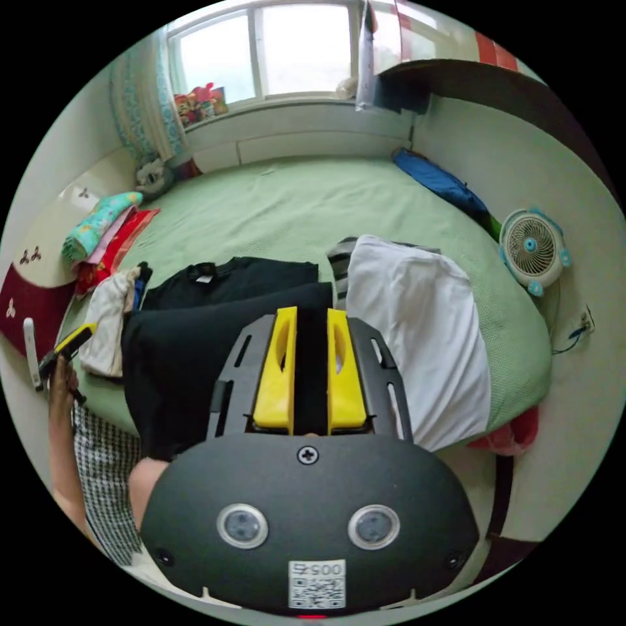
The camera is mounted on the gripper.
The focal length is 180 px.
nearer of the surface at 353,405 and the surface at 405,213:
the surface at 353,405
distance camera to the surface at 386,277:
28cm
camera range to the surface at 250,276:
48cm
